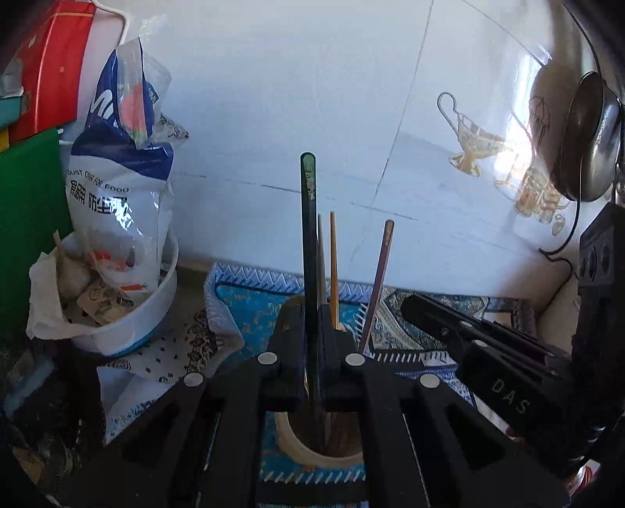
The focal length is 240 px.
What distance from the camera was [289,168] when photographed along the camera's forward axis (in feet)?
0.801

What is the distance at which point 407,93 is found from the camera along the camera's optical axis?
0.627 feet

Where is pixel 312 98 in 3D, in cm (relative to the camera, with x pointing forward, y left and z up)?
(20.0, 0.1, 14.9)

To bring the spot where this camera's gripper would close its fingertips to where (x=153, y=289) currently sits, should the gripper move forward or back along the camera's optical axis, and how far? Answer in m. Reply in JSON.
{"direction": "forward", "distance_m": 0.061}

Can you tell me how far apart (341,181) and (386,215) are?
6.9 centimetres

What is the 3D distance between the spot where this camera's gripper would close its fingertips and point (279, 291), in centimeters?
20.0

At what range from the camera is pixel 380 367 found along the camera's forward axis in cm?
7.4

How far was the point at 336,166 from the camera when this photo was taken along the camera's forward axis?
0.243 metres

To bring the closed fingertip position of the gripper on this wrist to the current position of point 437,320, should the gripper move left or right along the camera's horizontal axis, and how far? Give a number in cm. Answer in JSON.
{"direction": "right", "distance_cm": 7.1}

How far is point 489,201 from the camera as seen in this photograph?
257 mm

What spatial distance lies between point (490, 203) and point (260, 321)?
0.359 metres

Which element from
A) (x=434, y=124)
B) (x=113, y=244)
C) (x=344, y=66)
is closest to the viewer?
(x=113, y=244)

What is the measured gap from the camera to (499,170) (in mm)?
230

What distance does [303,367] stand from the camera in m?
0.078

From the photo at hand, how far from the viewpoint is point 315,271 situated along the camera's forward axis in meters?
0.131

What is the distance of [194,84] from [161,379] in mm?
306

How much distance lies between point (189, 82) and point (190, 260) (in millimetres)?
237

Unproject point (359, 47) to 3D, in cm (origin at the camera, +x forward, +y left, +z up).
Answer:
(16.6, -4.5, 19.7)

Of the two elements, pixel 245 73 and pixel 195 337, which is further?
pixel 195 337

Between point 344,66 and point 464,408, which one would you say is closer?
point 464,408

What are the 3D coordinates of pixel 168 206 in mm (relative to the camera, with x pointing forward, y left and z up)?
(183, 128, 40)

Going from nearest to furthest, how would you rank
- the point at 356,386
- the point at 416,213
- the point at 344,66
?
the point at 356,386, the point at 344,66, the point at 416,213

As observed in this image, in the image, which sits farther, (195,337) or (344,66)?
(195,337)

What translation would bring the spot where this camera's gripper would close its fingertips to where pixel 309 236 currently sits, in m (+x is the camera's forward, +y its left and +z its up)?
(0.002, 0.001, 0.043)

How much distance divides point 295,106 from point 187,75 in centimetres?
12.5

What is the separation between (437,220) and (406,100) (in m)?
0.155

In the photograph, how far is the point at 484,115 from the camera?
0.192 m
